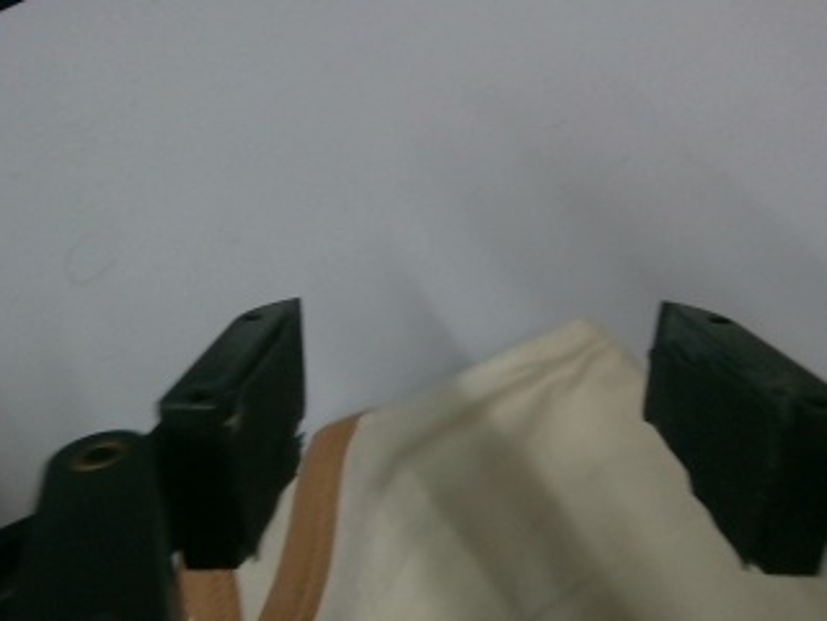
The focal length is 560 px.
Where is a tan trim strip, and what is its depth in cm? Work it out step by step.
Position in the image: (306, 562)
Endpoints: (294, 512), (334, 523)
Span in the image = sqrt((334 - 294)^2 + (523 - 512)^2) = 41 px
True span ≈ 1.0 cm
Depth = focal length * true span / span in the image = 560 * 1.0 / 41 = 13.7 cm
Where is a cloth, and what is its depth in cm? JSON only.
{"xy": [487, 500], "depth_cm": 13.6}
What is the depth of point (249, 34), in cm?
23.3
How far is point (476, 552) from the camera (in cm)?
13.2
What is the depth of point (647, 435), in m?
0.137
